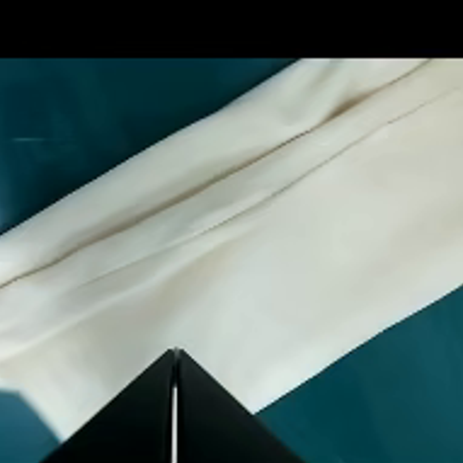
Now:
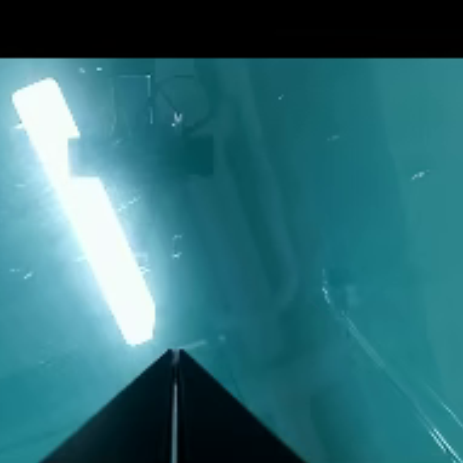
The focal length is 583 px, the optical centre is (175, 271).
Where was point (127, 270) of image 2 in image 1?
out of view
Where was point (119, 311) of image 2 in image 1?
out of view
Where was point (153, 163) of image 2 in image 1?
out of view
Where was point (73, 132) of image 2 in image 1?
out of view
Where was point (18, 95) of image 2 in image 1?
out of view
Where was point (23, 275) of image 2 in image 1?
out of view
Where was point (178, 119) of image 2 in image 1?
out of view
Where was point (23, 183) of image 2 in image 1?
out of view
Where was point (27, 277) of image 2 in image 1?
out of view
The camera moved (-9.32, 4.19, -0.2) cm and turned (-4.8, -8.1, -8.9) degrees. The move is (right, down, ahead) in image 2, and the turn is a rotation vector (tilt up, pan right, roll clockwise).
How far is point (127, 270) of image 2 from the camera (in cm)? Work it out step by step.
In image 1: out of view, so can't triangulate
Depth by eye ≈ 33.9 cm
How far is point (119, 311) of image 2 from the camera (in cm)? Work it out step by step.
In image 1: out of view, so can't triangulate
Depth by eye ≈ 34.8 cm
